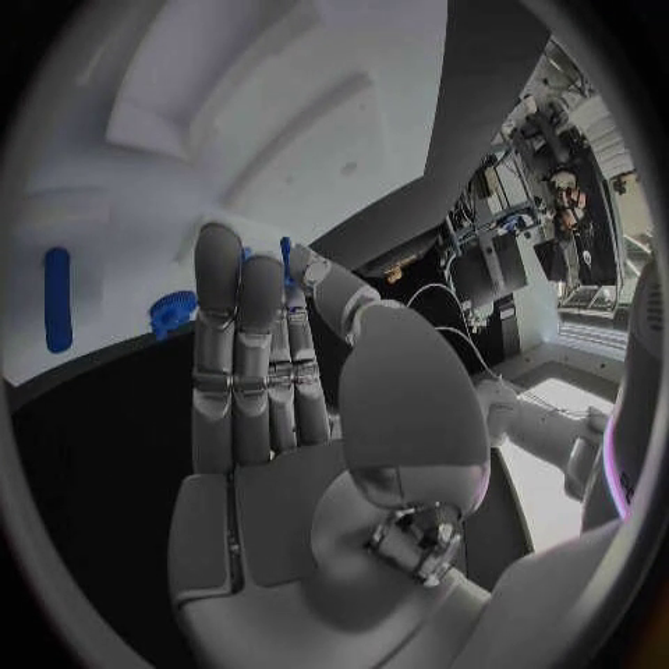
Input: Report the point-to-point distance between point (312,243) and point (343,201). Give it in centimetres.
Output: Roughly 9.9 cm
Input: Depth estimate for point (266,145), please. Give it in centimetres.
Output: Roughly 8.0 cm
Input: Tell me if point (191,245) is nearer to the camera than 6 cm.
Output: No
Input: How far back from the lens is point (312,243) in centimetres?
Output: Roughly 26.9 cm
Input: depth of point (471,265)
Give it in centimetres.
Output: Roughly 91.6 cm
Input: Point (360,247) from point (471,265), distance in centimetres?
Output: Roughly 95.4 cm
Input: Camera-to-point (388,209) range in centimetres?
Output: Roughly 25.9 cm
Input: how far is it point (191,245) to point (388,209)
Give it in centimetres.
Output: Roughly 26.5 cm
